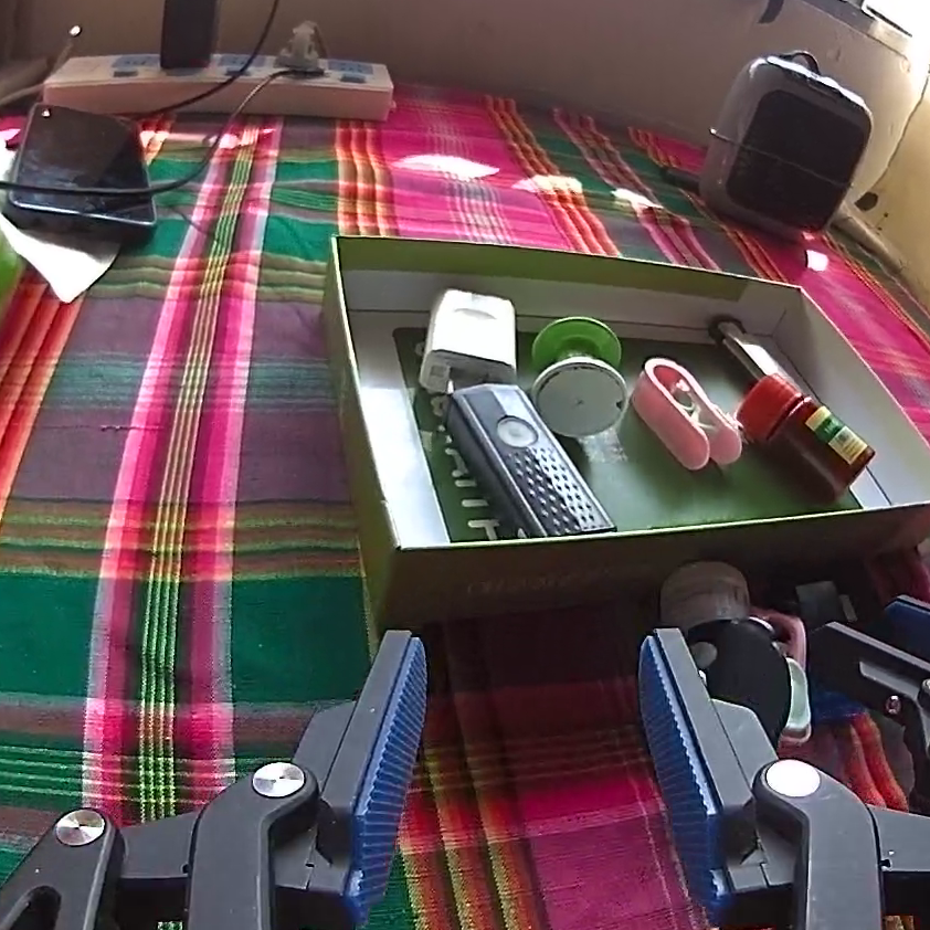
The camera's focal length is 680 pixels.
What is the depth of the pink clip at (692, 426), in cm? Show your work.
True span ≈ 5.0 cm
Edge pixels: (642, 371), (727, 464)
Span in pixels = sqrt((727 - 642)^2 + (464 - 371)^2) = 126 px
Depth = focal length * true span / span in pixels = 680 * 5.0 / 126 = 27.0 cm
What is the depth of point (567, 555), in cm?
17.5
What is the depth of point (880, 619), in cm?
22.4
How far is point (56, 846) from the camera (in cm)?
5.8
